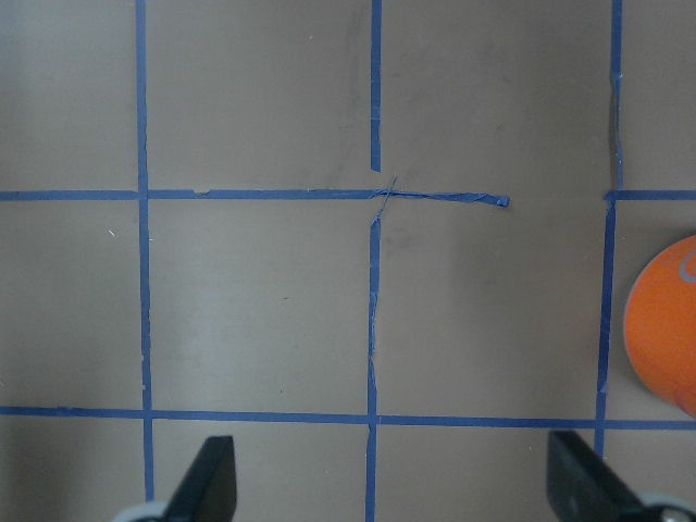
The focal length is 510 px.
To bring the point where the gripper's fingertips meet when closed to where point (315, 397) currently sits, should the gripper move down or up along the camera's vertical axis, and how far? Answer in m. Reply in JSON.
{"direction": "down", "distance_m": 0.087}

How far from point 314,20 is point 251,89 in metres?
0.094

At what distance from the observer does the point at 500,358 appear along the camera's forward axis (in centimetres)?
52.9

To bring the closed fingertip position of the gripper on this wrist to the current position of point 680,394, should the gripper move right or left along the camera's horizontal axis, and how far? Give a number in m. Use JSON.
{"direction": "right", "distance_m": 0.269}

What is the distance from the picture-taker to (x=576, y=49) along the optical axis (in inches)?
19.55

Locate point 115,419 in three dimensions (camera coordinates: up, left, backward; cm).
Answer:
(-17.3, 25.7, -55.4)

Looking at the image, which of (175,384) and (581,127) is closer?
(581,127)

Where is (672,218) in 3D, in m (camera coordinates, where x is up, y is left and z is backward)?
(0.045, -0.326, -0.507)

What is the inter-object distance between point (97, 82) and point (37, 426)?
1.254 feet

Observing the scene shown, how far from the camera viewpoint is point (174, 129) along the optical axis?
522 mm

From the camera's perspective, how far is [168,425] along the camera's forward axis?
0.552 meters

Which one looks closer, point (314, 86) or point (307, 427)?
point (314, 86)

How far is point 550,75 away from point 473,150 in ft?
0.343

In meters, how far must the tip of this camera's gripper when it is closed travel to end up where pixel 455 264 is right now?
0.378

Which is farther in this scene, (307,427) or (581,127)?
(307,427)

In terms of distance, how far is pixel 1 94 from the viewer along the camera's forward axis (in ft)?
1.731

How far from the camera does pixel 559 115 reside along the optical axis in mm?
503

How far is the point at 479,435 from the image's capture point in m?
0.537

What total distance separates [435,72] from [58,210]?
16.51 inches

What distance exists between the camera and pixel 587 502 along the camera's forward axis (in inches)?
4.73

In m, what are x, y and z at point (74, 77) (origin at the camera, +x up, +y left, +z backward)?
(0.192, 0.286, -0.522)

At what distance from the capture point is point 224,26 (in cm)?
51.1

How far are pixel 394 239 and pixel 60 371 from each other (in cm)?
39.2

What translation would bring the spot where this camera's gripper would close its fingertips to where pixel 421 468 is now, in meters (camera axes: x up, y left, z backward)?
(-0.164, -0.065, -0.383)

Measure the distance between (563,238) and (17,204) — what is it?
57.4 centimetres
